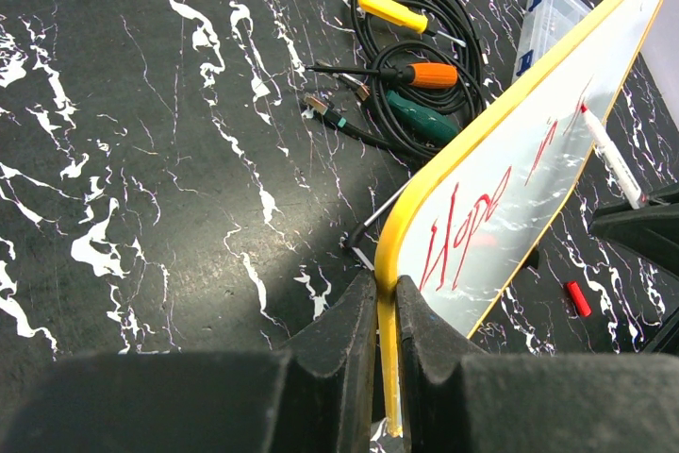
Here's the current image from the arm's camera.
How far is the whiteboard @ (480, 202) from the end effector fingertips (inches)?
My estimate: 2.3 inches.
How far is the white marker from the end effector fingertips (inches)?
My estimate: 8.2 inches.
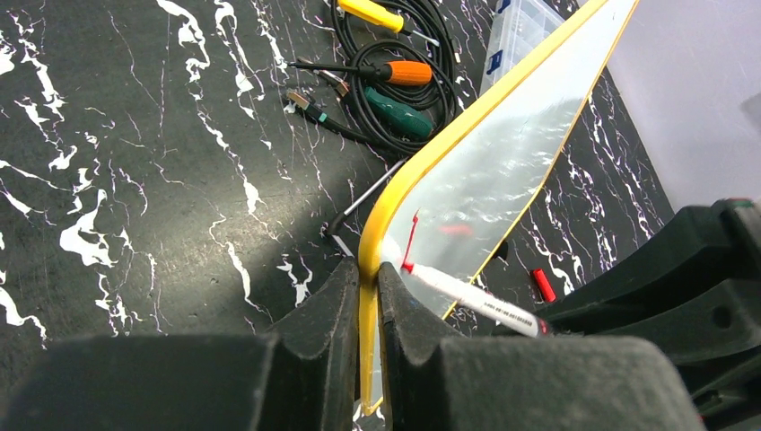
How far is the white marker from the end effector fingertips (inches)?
My estimate: 2.0 inches.
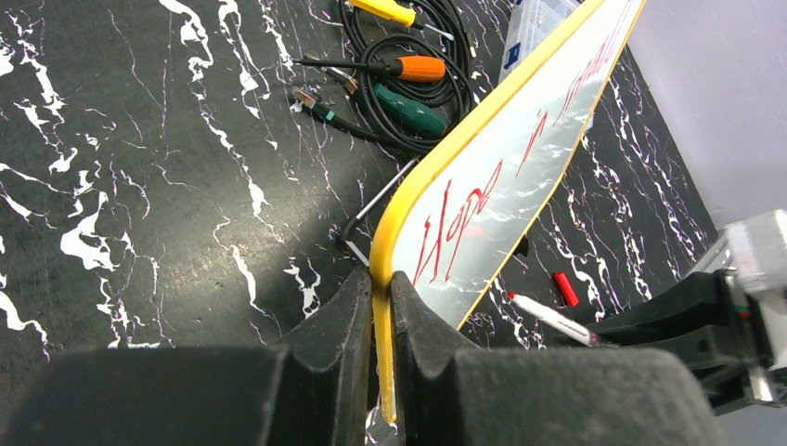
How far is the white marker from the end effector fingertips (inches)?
My estimate: 6.6 inches.
